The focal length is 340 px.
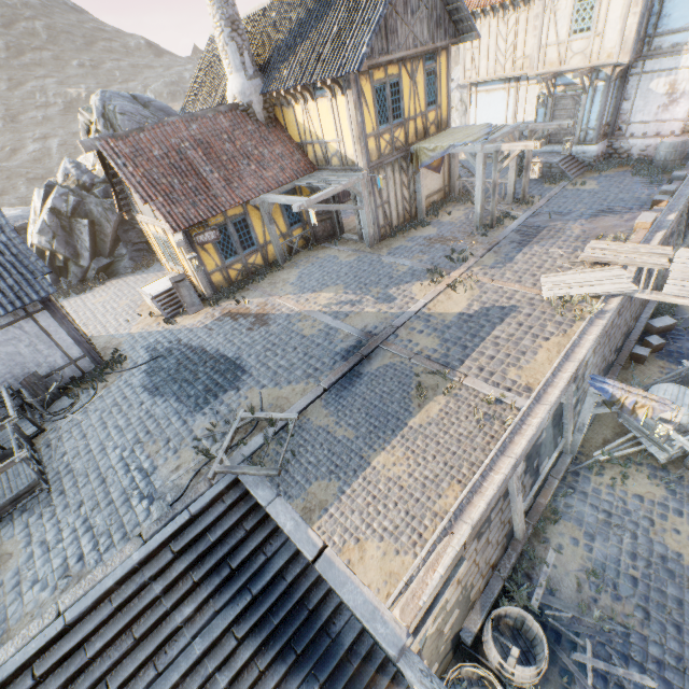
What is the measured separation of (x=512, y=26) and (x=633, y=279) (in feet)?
51.2

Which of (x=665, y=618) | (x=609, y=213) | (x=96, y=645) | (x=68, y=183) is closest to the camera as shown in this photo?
(x=96, y=645)

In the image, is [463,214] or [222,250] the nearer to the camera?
[222,250]

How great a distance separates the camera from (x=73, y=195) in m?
17.2

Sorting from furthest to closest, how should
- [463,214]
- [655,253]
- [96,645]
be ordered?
[463,214] → [655,253] → [96,645]

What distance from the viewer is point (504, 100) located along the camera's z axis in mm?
19266

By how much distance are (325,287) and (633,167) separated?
48.4ft

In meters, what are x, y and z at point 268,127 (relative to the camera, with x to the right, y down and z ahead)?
(-3.11, -8.89, 14.12)

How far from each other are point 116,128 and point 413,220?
49.9 feet

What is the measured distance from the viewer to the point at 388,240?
1473cm

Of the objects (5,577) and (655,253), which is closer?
(5,577)

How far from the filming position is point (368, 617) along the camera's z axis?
192 inches

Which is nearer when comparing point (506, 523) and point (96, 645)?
point (96, 645)

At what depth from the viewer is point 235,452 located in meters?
7.52

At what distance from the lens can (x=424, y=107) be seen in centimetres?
1385

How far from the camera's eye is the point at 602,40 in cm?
1394

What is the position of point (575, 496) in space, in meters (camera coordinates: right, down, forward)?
(5.75, 3.79, 8.58)

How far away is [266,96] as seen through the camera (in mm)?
13812

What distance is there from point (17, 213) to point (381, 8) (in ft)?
89.2

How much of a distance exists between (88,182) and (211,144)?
9.26m

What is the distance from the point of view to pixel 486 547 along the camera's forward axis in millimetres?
6766

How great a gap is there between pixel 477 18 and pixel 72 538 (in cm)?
2628

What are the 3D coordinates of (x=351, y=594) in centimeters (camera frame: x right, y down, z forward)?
(10, 373, 513)
